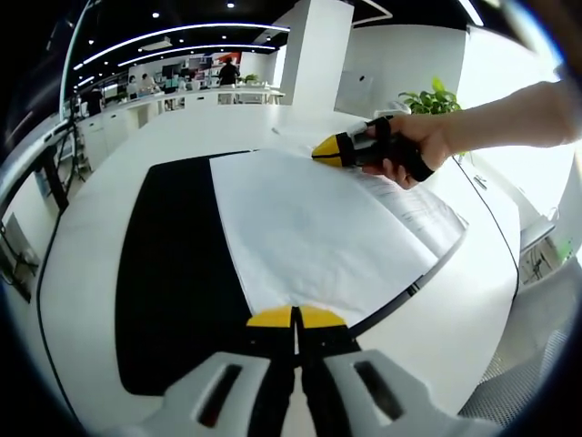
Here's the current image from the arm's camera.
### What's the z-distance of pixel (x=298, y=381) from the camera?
8.3 centimeters

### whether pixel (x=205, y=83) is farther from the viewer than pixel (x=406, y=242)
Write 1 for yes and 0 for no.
1

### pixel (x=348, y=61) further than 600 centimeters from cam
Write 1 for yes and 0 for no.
0

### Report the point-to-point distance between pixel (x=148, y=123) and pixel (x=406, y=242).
86.3 centimeters

